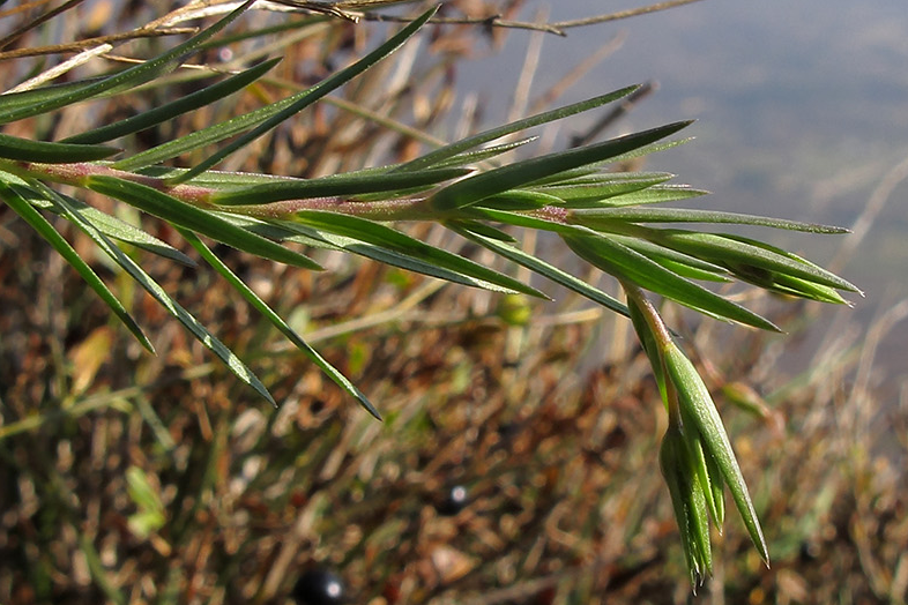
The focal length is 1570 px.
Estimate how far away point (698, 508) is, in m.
0.099
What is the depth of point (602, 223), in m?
0.100
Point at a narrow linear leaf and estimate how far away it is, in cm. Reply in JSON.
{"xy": [77, 89], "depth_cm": 10.0}
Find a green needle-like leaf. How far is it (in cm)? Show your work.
Location: (302, 98)
Endpoints: (176, 178), (434, 12)
Apparent size = sqrt((434 - 176)^2 + (178 - 12)^2) = 307 px
Real size: about 2.0 cm
Distance from the camera = focal length * real size / apparent size = 1570 * 2.0 / 307 = 10.2 cm
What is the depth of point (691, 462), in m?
0.098
